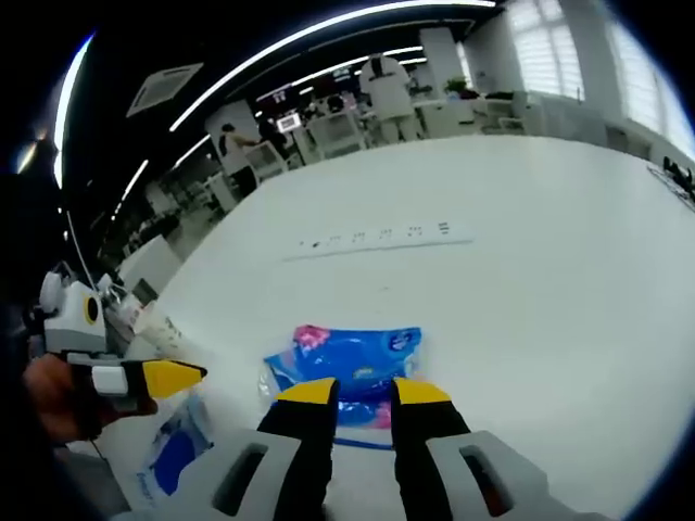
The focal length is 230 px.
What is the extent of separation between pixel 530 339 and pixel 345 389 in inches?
6.58

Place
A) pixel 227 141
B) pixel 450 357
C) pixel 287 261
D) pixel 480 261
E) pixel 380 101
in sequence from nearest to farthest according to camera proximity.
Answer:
pixel 450 357
pixel 480 261
pixel 287 261
pixel 380 101
pixel 227 141

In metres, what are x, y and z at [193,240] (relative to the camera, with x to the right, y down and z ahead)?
(-2.774, -0.525, 3.152)

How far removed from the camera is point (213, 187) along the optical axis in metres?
3.09

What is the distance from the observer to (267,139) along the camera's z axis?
221.9cm

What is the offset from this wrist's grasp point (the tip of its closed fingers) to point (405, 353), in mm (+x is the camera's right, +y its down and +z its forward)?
(29, 14, 55)

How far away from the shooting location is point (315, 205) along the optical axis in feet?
1.65

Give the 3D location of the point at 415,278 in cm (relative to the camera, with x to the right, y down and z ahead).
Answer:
(6.5, 0.8, 25.6)

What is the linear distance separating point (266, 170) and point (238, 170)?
0.55 m

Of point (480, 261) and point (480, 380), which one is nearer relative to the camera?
point (480, 380)

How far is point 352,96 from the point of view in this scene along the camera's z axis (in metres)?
2.30

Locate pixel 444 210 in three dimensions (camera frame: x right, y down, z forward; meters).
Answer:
(0.138, -0.098, 0.340)

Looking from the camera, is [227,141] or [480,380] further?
[227,141]

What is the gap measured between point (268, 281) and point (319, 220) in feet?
0.53

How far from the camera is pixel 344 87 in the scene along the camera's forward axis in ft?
7.61

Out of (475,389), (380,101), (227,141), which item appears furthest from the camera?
(227,141)

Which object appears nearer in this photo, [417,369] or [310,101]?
[417,369]

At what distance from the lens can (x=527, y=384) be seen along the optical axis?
0.13m

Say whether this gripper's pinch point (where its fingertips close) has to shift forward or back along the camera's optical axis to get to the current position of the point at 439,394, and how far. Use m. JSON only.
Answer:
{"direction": "back", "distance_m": 0.043}

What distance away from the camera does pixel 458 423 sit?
6.0 centimetres

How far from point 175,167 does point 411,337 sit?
5.49 metres

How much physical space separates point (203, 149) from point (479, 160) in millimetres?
5009

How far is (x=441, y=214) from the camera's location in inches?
13.13

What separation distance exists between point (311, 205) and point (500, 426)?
51.9 cm

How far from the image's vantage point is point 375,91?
1.87 meters

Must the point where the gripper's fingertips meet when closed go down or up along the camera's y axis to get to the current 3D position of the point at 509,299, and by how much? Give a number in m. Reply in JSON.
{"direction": "up", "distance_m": 0.028}

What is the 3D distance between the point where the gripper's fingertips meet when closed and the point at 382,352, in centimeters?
7.0
